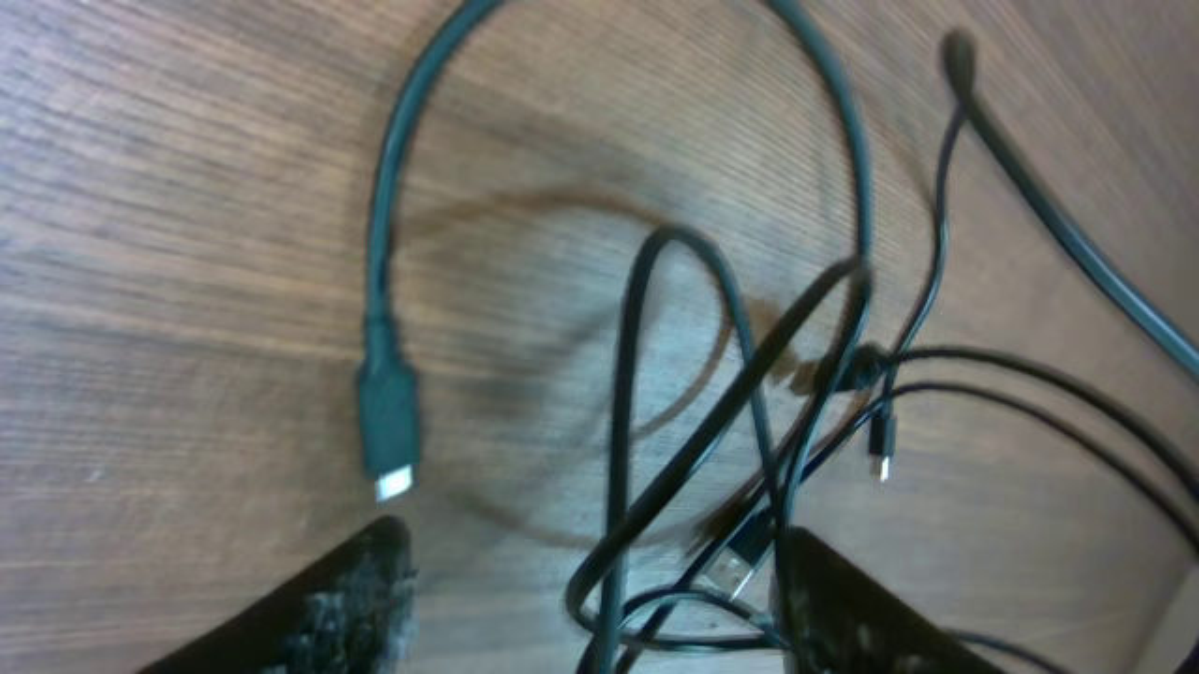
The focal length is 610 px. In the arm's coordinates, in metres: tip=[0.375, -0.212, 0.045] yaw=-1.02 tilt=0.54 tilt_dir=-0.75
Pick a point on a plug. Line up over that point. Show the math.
Plug: pixel (388, 401)
Spot straight below the gripper: (470, 411)
Error right in the picture ≈ -0.018 m
Error up in the picture ≈ 0.009 m
Picture right, in the arm's axes = (cos(yaw), sin(yaw)) = (cos(-1.02), sin(-1.02)) = (0.523, -0.852)
Picture up, in the arm's axes = (-sin(yaw), cos(yaw)) = (0.852, 0.523)
Move = error right × picture right + error up × picture up = -0.018 × (0.523, -0.852) + 0.009 × (0.852, 0.523) = (-0.002, 0.020) m
Target = tip + move = (0.375, -0.212) + (-0.002, 0.020) = (0.373, -0.192) m
Length of the move = √((-0.002)² + 0.020²) = 0.02010 m
Already lined up (within 0.02 m)? 0.02010 ≥ 0.02, so no
